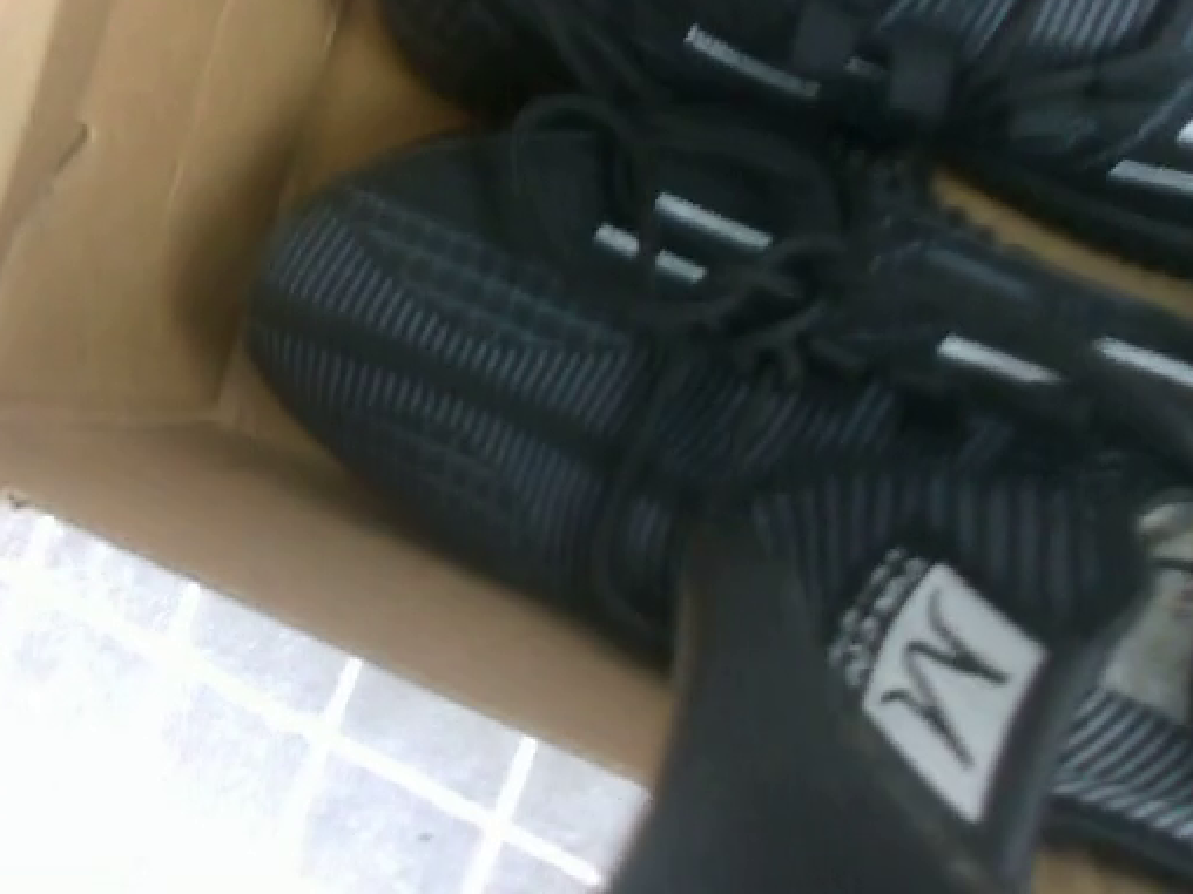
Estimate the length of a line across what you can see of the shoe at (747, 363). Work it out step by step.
Physical span ≈ 10.0 cm
Edges: (610, 632), (856, 153)
Apparent span = √((856 - 610)² + (632 - 153)²) = 538 px
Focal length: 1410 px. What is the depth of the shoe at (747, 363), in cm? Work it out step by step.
Distance from the camera = focal length · physical span / apparent span = 1410 · 10.0 / 538 = 26.2 cm
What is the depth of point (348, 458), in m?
0.283
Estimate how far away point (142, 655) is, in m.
0.372
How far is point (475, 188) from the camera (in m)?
0.270
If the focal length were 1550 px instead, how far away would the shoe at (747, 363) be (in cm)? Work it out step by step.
Distance from the camera = focal length · physical span / apparent span = 1550 · 10.0 / 538 = 28.8 cm
